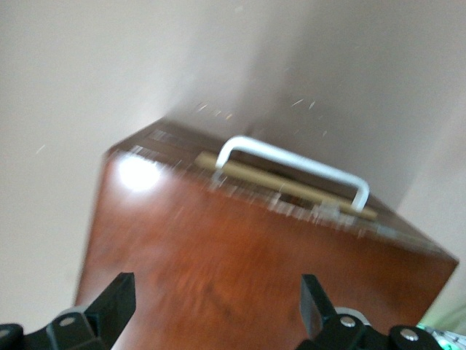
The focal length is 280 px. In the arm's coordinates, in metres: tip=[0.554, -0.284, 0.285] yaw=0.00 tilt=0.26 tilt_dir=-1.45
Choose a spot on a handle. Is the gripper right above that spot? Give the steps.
Handle: at (245, 144)
Going straight down, the gripper lands at: (220, 218)
Error right in the image ≈ 0.026 m
Error up in the image ≈ 0.048 m
Image right, in the arm's axes = (cos(yaw), sin(yaw)) = (cos(0.00), sin(0.00)) = (1.000, 0.000)
Image up, in the arm's axes = (-sin(yaw), cos(yaw)) = (0.000, 1.000)
Move = error right · image right + error up · image up = 0.026 · (1.000, 0.000) + 0.048 · (0.000, 1.000) = (0.026, 0.048) m
Target = tip + move = (0.554, -0.284) + (0.026, 0.048) = (0.580, -0.236) m
Length of the move = √(0.026² + 0.048²) = 0.055 m
Lined up (within 0.02 m)? 0.055 ≥ 0.02, so no
